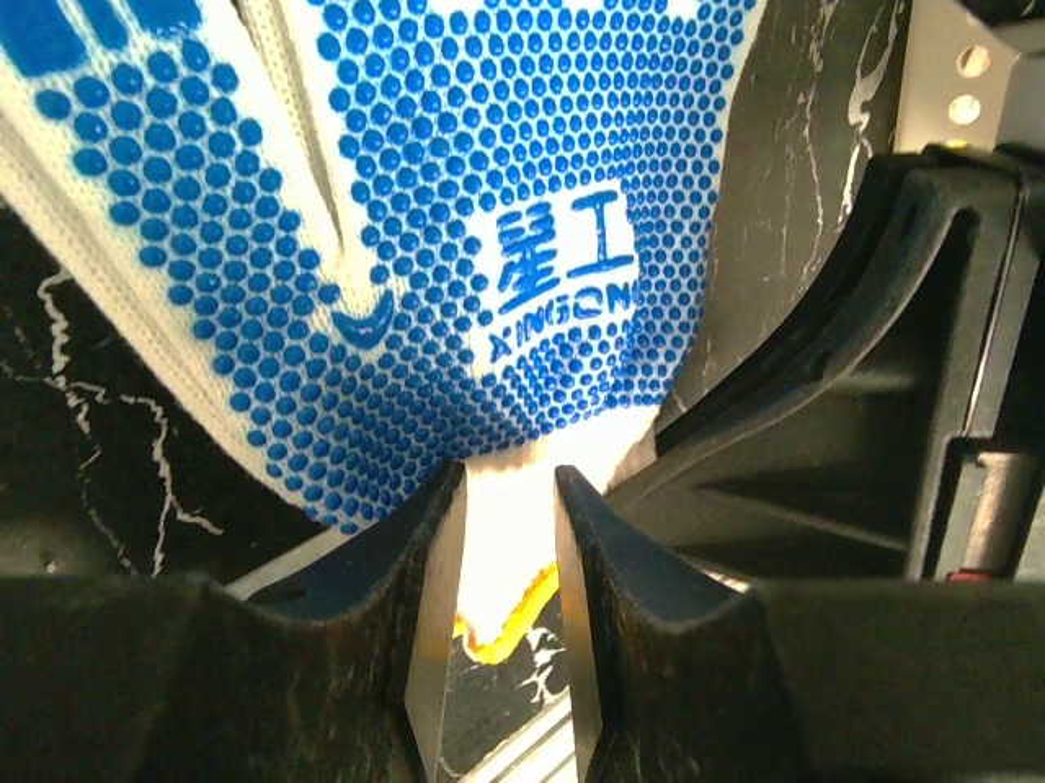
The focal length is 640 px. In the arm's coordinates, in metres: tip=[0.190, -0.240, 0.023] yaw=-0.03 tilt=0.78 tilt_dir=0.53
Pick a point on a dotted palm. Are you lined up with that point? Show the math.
Dotted palm: at (490, 196)
Spot straight below the gripper: (506, 477)
Offset right in the picture: about -0.005 m
Offset up in the picture: about 0.064 m
Picture right, in the arm's axes = (cos(yaw), sin(yaw)) = (cos(-0.03), sin(-0.03)) = (1.000, -0.030)
Picture up, in the arm's axes = (-sin(yaw), cos(yaw)) = (0.030, 1.000)
Move = offset right * picture right + offset up * picture up = -0.005 * (1.000, -0.030) + 0.064 * (0.030, 1.000) = (-0.003, 0.064) m
Target = tip + move = (0.190, -0.240) + (-0.003, 0.064) = (0.187, -0.176) m
Distance to move = sqrt((-0.003)^2 + 0.064^2) = 0.064 m
Lined up (within 0.02 m)? 0.064 >= 0.02, so no
